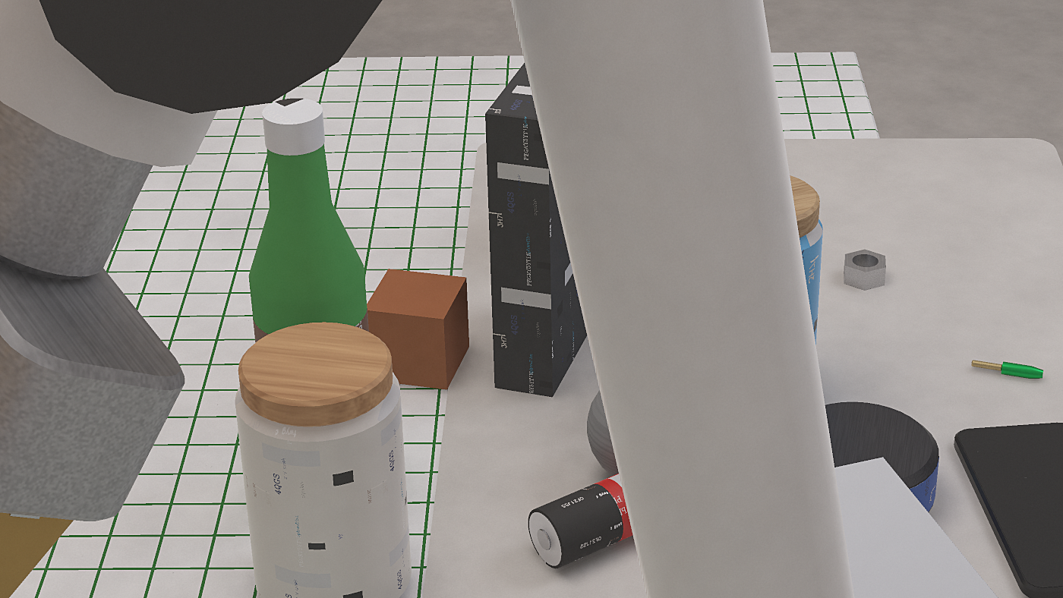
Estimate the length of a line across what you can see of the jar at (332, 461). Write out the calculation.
Physical size: about 7.9 cm
Endpoints: (242, 467), (404, 457)
Apparent size = sqrt((404 - 242)^2 + (467 - 457)^2) = 162 px
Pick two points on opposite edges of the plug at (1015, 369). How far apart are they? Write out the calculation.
Physical size: about 4.2 cm
Endpoints: (971, 362), (1042, 374)
Apparent size = sqrt((1042 - 971)^2 + (374 - 362)^2) = 72 px
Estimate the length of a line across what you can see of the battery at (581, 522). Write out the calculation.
Physical size: about 3.2 cm
Endpoints: (569, 494), (594, 552)
Apparent size = sqrt((594 - 569)^2 + (552 - 494)^2) = 63 px
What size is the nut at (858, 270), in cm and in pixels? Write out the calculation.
Physical size: about 2.6 cm
Endpoints: (843, 270), (885, 270)
Apparent size = 885 - 843 = 42 px
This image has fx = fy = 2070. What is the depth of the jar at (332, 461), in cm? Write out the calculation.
Distance from the camera = focal length * physical size / apparent size = 2070 * 7.9 / 162 = 100.9 cm
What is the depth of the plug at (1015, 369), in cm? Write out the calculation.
Distance from the camera = focal length * physical size / apparent size = 2070 * 4.2 / 72 = 120.8 cm
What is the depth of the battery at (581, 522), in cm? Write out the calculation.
Distance from the camera = focal length * physical size / apparent size = 2070 * 3.2 / 63 = 105.1 cm
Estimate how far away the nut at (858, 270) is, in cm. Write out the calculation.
Distance from the camera = focal length * physical size / apparent size = 2070 * 2.6 / 42 = 128.1 cm
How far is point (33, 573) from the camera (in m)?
1.09
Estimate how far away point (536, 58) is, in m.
0.60
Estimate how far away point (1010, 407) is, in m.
1.20
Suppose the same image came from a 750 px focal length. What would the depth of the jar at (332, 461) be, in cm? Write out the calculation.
Distance from the camera = focal length * physical size / apparent size = 750 * 7.9 / 162 = 36.6 cm
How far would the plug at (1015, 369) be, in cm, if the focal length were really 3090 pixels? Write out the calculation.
Distance from the camera = focal length * physical size / apparent size = 3090 * 4.2 / 72 = 180.2 cm
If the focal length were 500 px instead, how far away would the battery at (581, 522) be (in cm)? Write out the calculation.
Distance from the camera = focal length * physical size / apparent size = 500 * 3.2 / 63 = 25.4 cm
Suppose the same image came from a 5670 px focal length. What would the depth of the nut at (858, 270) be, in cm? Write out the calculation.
Distance from the camera = focal length * physical size / apparent size = 5670 * 2.6 / 42 = 351.0 cm
